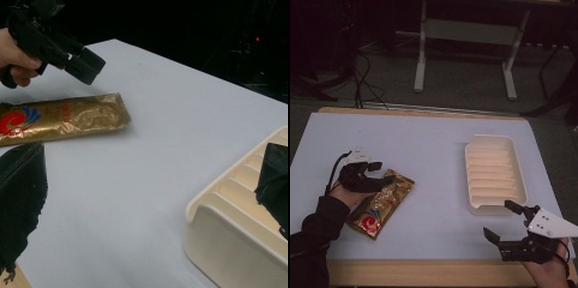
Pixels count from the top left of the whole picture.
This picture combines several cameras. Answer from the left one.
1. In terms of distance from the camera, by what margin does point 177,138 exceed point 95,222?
0.125m
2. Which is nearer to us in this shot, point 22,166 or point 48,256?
Point 22,166
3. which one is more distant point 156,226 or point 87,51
Point 87,51
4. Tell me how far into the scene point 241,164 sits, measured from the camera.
0.275m
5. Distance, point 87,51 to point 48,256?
0.287m
